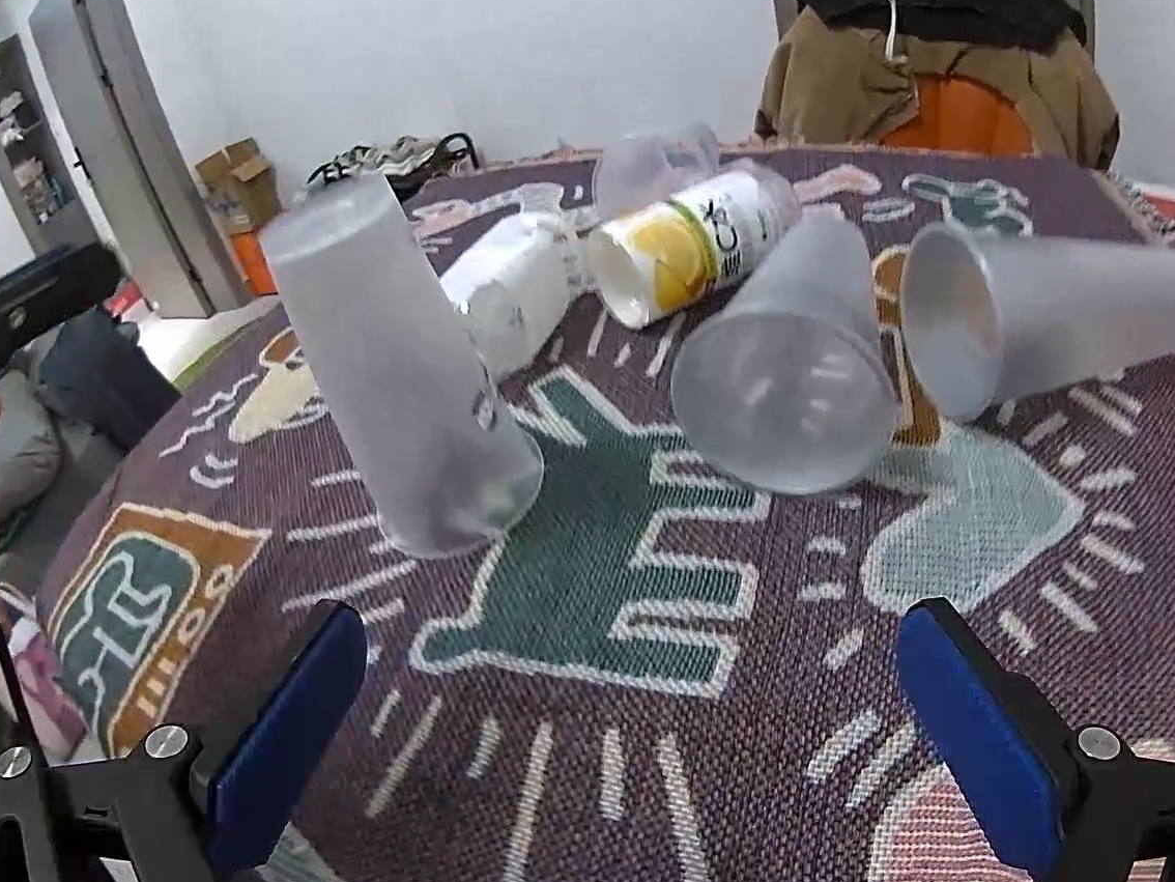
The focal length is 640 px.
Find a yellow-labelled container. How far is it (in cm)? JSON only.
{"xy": [693, 244], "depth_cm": 34.3}
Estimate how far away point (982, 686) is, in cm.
7.8
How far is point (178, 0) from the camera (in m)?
1.686
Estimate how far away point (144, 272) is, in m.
2.611
